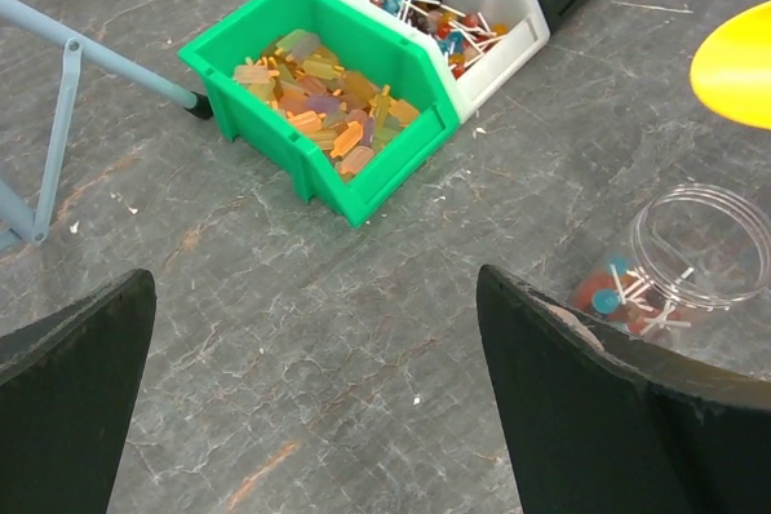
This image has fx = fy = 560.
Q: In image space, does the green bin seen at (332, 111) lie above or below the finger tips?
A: Above.
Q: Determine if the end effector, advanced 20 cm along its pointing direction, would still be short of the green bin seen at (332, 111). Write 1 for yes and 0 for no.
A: 1
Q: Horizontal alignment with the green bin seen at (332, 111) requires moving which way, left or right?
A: Right.
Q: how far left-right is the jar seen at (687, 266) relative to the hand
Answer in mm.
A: Right by 257 mm.
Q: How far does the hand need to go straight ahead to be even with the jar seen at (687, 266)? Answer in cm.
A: 13.0 cm.
